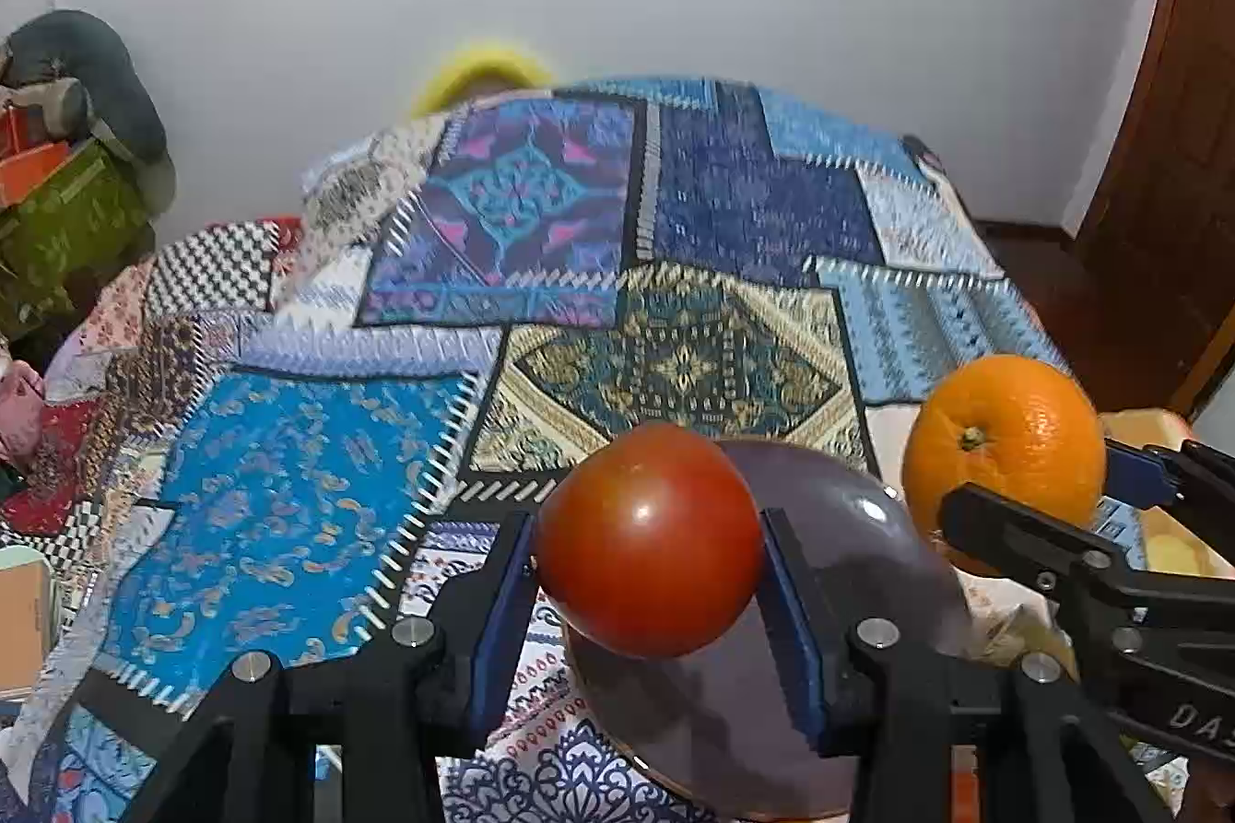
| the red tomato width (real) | 0.044 m |
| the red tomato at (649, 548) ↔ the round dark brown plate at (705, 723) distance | 0.147 m |
